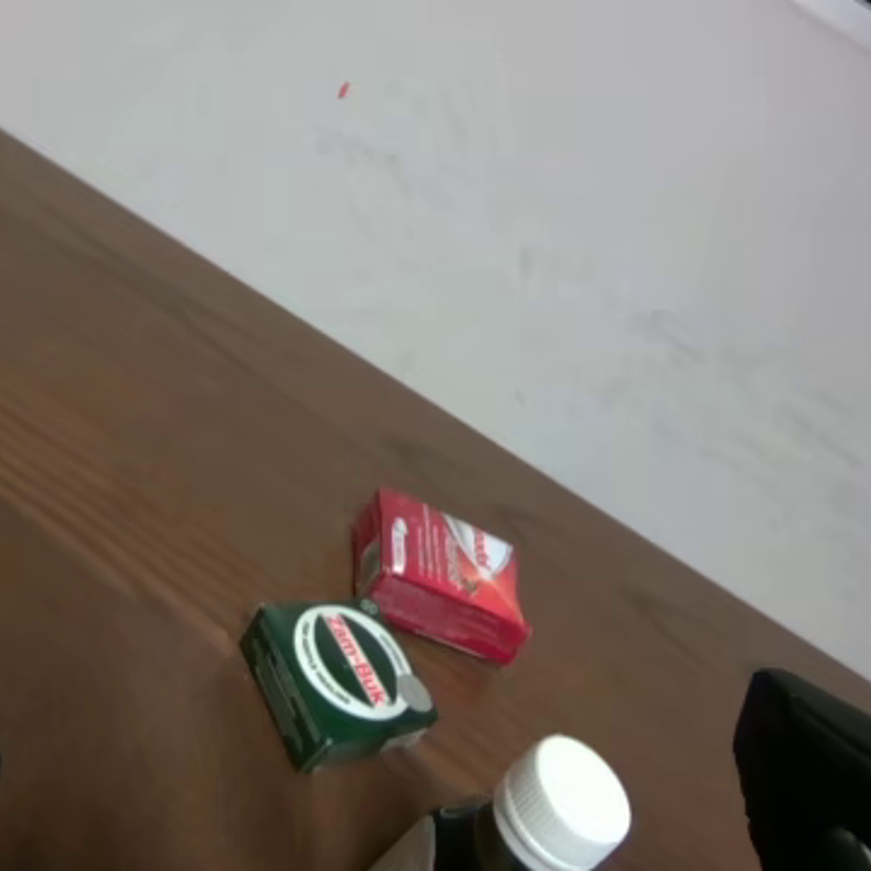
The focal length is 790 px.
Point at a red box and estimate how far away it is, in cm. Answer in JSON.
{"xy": [434, 569], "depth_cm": 38.3}
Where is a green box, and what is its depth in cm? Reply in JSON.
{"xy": [349, 700], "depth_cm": 30.1}
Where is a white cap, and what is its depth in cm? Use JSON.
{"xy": [560, 802], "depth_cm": 19.2}
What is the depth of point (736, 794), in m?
0.420
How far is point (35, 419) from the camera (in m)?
0.384
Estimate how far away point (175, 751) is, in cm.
28.0
